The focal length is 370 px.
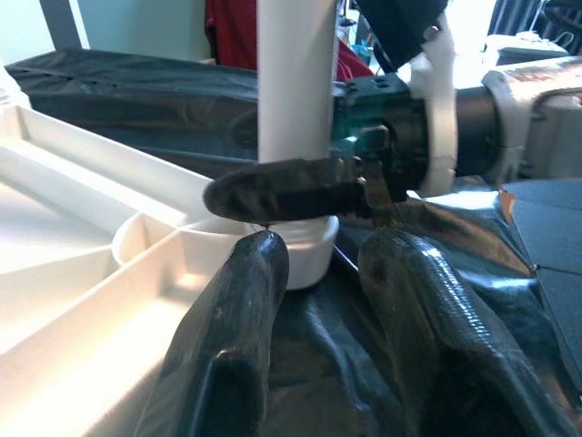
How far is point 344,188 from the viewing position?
6.62 inches

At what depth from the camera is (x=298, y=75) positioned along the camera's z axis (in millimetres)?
171

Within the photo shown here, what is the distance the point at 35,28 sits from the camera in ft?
1.86

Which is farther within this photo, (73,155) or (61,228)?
(73,155)

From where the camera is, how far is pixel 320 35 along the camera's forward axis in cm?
16.3

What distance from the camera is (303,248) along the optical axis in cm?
18.0

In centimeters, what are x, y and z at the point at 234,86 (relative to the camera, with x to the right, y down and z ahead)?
(-7.5, -15.9, 44.4)

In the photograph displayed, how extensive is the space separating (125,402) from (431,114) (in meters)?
0.17

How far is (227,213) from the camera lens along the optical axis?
17.7cm

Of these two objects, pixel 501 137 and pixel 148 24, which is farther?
pixel 148 24

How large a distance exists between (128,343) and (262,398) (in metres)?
0.12

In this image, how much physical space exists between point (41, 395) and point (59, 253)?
8.4 cm

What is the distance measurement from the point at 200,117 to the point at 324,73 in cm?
23.2

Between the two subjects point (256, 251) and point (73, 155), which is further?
point (73, 155)

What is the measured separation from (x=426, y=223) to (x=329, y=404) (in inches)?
6.19

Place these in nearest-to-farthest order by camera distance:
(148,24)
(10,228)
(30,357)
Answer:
(30,357)
(10,228)
(148,24)

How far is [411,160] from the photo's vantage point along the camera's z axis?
6.61 inches

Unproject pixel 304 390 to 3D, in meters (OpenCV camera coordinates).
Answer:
(0.003, 0.072, 0.155)

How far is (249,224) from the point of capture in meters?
0.19

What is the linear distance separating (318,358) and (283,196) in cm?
7.5

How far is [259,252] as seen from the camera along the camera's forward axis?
0.274 feet

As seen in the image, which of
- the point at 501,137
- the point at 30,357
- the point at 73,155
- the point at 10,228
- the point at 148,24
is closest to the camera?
the point at 30,357

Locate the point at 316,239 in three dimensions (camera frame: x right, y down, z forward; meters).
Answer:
(0.010, 0.011, 0.182)
